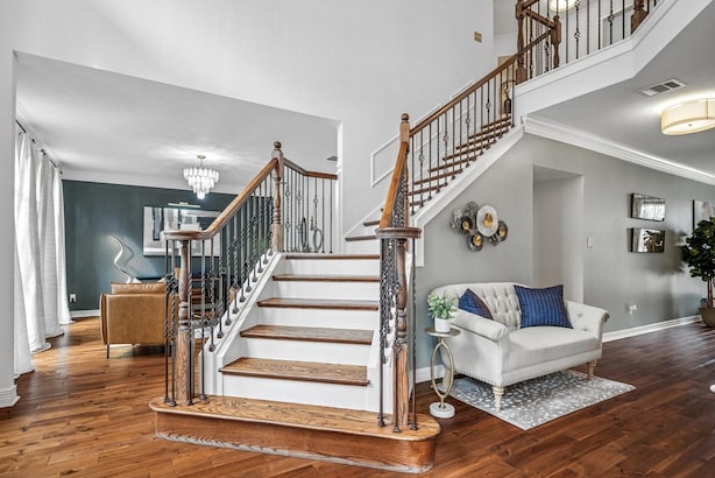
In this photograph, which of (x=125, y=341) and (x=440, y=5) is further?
(x=440, y=5)

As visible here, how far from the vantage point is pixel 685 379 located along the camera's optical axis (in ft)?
11.7

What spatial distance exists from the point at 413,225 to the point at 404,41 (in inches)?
118

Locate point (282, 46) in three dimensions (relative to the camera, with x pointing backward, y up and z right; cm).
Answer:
(-411, 214, -84)

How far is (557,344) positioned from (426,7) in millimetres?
4656

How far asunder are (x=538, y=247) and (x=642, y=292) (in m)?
1.72

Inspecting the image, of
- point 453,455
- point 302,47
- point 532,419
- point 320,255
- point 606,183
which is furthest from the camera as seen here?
point 606,183

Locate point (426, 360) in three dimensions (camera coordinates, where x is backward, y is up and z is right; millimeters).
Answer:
(-3535, -1166, 662)

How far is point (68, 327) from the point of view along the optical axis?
5.82 metres

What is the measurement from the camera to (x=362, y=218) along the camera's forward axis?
15.2ft

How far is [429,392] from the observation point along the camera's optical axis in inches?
125

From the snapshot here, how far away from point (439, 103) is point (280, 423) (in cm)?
476

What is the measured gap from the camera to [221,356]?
2536 mm

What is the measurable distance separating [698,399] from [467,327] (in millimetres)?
2010

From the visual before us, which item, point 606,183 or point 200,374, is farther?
point 606,183

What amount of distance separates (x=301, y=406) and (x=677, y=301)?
695 centimetres

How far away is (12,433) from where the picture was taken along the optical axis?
2.38 metres

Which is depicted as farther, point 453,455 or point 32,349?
point 32,349

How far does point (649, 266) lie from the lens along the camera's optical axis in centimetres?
583

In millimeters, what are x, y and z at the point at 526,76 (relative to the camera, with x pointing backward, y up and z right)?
(-4603, 2004, 2090)

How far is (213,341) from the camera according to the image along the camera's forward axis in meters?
2.63

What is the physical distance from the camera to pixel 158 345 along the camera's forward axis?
4.64 m

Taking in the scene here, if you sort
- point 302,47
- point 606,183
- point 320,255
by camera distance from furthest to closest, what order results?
point 606,183 → point 302,47 → point 320,255
